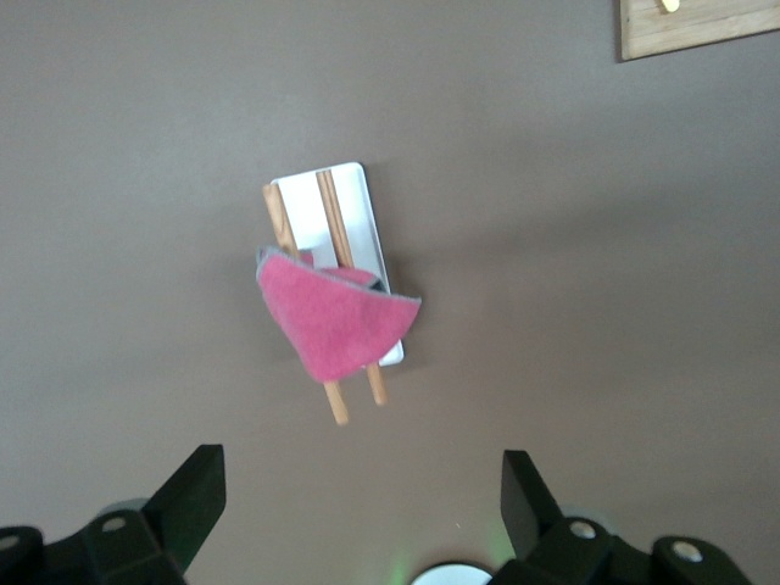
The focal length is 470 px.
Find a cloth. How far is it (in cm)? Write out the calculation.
Location: (335, 319)
Edge pixels: (301, 357), (348, 268)
Apparent size = √((348 − 301)² + (357 − 268)²) = 101 px
Actual size ≈ 9.2 cm
Depth = focal length × actual size / apparent size = 470 × 9.2 / 101 = 42.8 cm
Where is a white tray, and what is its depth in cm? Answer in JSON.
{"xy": [363, 207], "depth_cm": 52.5}
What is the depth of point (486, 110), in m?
0.492
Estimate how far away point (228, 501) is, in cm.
65.5
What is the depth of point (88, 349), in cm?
58.3
